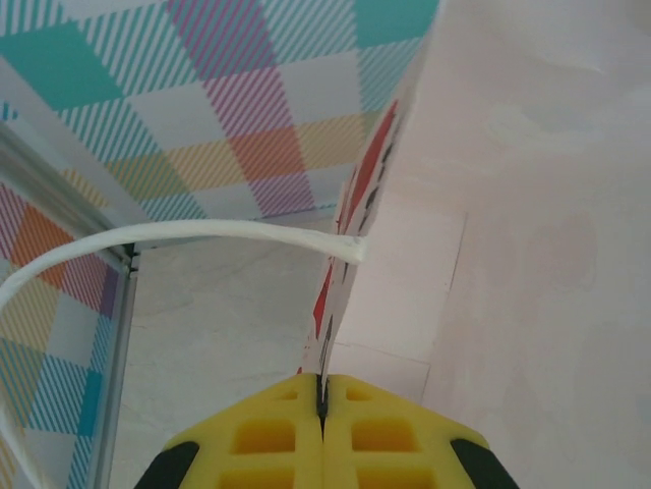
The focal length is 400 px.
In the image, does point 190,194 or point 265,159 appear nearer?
point 265,159

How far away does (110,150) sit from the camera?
509 mm

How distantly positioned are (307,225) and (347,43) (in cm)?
28.7

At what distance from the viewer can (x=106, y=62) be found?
0.409 metres

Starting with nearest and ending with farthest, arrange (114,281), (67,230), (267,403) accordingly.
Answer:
(267,403), (67,230), (114,281)

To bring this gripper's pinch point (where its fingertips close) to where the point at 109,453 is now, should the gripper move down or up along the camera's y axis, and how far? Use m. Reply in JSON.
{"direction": "down", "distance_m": 0.232}

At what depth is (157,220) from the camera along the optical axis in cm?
64.3

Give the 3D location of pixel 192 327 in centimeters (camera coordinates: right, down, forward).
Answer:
(-18.2, 11.7, 57.1)

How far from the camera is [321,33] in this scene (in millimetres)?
407

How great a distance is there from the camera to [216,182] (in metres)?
0.583

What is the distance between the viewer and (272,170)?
22.59 inches

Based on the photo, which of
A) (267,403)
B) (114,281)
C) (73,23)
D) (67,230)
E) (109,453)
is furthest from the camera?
(114,281)

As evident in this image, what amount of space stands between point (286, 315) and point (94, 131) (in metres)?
0.336

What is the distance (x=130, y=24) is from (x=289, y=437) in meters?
0.433

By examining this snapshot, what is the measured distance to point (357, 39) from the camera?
417 mm

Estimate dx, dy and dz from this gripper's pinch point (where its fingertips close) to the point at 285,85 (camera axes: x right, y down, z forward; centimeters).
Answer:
(-4.0, -21.9, 36.3)

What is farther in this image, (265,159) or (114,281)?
(114,281)

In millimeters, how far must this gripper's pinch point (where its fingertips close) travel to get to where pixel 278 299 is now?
486

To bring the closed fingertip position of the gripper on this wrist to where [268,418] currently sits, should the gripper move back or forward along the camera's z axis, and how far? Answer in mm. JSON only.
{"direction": "back", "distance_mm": 23}

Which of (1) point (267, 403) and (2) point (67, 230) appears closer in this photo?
(1) point (267, 403)

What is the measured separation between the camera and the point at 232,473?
5.6 cm

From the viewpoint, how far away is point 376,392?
0.079 metres

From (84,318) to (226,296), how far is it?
213 mm

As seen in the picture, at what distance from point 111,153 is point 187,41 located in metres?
0.199

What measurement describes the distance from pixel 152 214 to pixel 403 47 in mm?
440

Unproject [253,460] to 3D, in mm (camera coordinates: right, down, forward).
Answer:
(-9, 31, 57)

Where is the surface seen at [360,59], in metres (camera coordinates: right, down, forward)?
(0.045, -0.205, 0.437)
